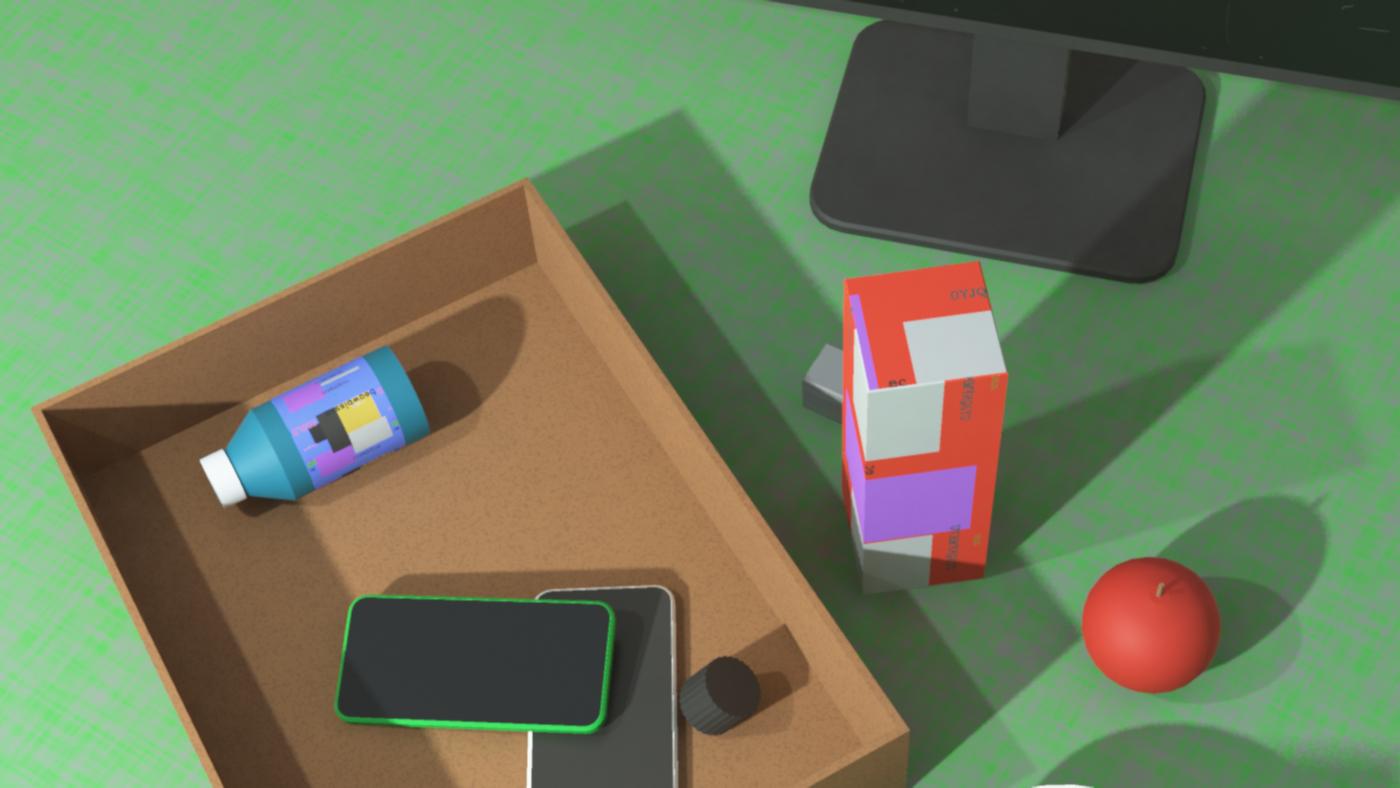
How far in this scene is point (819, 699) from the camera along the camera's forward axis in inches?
44.79

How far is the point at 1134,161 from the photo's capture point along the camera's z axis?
51.81 inches

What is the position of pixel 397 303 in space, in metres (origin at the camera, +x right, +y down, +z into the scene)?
(-0.174, -0.052, 1.265)

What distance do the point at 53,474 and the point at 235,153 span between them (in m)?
0.24

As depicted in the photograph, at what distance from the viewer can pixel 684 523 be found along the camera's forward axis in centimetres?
120.0

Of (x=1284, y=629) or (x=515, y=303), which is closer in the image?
(x=1284, y=629)

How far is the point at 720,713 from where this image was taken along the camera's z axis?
110.1cm

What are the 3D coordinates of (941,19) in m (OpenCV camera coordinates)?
(0.138, -0.214, 1.254)

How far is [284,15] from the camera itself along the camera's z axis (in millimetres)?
1431

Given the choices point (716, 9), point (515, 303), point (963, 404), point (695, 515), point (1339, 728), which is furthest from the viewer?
point (716, 9)

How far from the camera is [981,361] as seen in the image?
1.02 m

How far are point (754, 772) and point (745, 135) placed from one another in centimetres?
42.5

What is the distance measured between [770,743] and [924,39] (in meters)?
0.49

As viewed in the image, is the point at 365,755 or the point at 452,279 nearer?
the point at 365,755

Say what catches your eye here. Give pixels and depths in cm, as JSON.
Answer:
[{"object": "box", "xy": [920, 424], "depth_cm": 104.0}, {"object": "phone", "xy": [476, 663], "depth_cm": 113.7}]

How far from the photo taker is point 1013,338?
1.26 m

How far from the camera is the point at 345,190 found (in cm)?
134.6

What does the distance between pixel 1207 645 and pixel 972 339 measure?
0.21m
